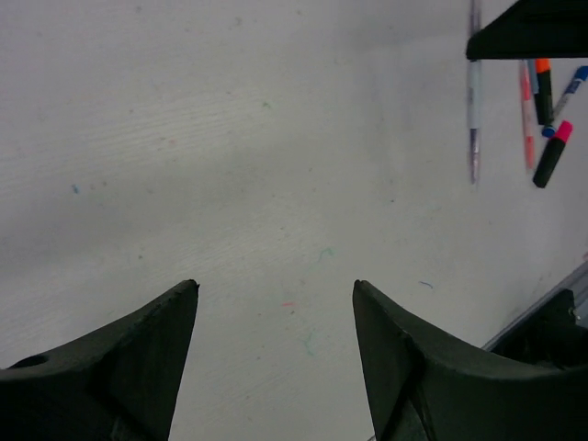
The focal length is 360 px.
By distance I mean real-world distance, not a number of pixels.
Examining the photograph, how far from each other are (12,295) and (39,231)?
44 millimetres

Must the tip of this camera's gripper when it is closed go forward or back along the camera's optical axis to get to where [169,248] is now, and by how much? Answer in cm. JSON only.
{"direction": "forward", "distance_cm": 12.9}

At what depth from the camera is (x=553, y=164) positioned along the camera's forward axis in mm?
517

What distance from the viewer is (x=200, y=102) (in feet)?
0.912

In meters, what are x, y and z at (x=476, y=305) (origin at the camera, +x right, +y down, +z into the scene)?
(0.238, 0.111, 0.480)

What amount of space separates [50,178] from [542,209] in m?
0.615

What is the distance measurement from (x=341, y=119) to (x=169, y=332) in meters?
0.281

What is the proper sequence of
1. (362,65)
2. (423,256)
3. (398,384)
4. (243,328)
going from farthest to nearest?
(423,256) → (362,65) → (243,328) → (398,384)

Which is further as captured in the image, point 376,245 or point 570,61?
point 570,61

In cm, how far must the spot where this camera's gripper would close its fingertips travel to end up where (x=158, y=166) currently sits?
16.8

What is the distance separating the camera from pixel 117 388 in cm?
7.6

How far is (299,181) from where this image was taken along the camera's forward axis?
328 mm

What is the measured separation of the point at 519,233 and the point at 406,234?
0.748 feet

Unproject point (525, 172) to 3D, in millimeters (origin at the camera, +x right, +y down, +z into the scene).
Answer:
(323, -73, 506)

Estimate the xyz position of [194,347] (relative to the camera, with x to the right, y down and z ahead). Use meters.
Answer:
(-0.087, 0.103, 0.294)

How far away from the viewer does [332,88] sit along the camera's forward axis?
13.19 inches

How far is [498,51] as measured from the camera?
9.67 inches

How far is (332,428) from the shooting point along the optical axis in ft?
1.234

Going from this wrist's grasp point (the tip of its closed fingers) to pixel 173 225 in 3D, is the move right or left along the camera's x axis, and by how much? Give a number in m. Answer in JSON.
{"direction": "left", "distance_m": 0.090}

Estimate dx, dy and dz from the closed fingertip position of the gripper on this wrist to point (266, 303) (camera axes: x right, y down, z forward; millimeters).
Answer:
(-22, 48, 175)

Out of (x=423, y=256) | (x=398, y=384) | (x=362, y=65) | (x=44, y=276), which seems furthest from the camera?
(x=423, y=256)

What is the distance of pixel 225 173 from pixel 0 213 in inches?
5.91

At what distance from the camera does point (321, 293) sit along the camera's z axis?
1.154 feet

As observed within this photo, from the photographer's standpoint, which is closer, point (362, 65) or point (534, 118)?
point (362, 65)

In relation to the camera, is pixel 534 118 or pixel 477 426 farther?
pixel 534 118

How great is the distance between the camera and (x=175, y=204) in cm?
27.6

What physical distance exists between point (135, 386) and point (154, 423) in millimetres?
20
